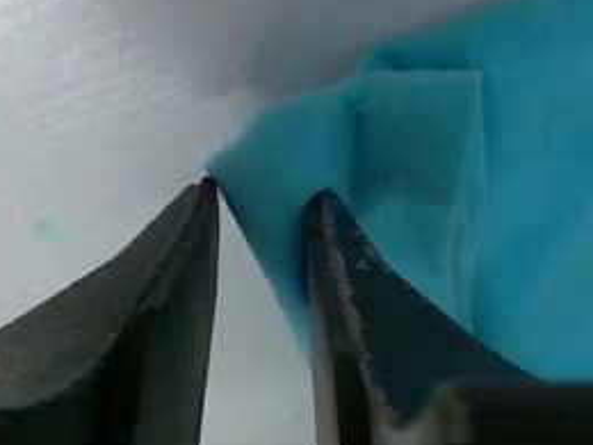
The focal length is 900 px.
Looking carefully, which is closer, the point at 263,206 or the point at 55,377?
the point at 55,377

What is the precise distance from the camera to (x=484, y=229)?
18.7 cm

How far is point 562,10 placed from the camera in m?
0.153

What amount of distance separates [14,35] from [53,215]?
1.76 inches

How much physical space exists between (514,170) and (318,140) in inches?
1.88

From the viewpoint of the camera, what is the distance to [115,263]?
10.8 cm

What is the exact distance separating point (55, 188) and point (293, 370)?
0.084 m

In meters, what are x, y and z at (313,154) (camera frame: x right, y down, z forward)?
(0.003, -0.012, 0.149)

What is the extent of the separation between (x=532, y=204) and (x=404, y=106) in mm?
45

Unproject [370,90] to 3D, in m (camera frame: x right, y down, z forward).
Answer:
(0.013, -0.023, 0.154)

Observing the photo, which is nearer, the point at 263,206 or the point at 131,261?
the point at 131,261

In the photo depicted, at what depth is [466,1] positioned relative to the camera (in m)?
0.153

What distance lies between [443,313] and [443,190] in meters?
0.070

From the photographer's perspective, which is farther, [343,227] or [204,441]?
[204,441]

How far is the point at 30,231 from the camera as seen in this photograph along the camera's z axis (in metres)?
0.184

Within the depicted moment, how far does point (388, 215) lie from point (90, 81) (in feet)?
0.194

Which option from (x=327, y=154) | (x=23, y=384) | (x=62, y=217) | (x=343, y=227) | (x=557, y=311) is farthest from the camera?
(x=557, y=311)

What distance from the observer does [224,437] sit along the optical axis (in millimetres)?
251

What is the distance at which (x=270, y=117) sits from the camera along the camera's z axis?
15.1 centimetres

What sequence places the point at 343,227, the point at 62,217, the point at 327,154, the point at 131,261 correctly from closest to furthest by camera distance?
the point at 131,261 → the point at 343,227 → the point at 327,154 → the point at 62,217

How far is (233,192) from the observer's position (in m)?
0.149

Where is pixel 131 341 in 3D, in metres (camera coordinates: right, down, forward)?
(-0.017, 0.012, 0.095)

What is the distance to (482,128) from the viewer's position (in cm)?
16.5
